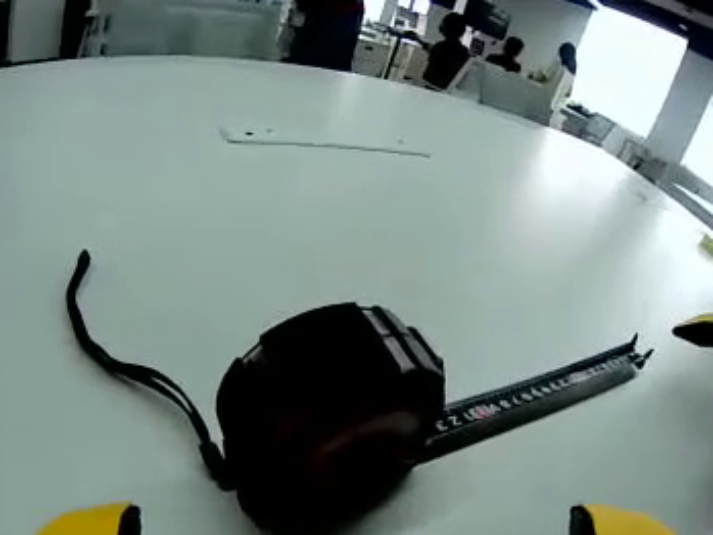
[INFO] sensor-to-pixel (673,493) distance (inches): 8.2
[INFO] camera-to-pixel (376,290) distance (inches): 12.0
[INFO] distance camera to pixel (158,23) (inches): 34.9
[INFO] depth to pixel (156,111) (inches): 20.3
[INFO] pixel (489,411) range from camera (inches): 8.9
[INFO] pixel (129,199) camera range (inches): 12.7
